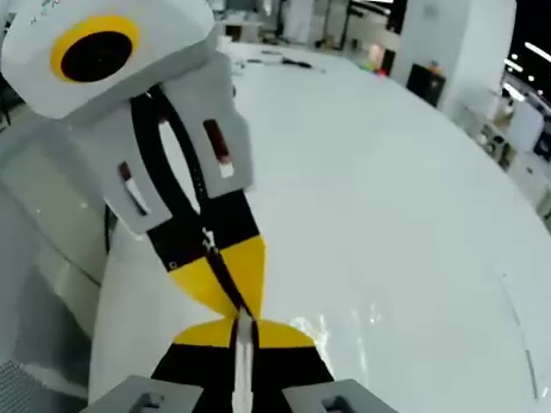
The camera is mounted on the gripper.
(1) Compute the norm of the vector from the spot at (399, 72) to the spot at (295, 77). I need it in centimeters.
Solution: ~225.0 centimeters
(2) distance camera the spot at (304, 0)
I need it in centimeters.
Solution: ~373.6 centimeters
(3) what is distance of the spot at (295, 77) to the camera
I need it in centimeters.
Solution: ~81.2 centimeters
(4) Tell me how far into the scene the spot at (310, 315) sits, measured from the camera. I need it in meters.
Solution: ~0.230 meters
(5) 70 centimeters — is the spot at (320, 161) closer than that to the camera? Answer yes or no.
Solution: yes
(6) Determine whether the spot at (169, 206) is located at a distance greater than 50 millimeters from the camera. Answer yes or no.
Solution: yes
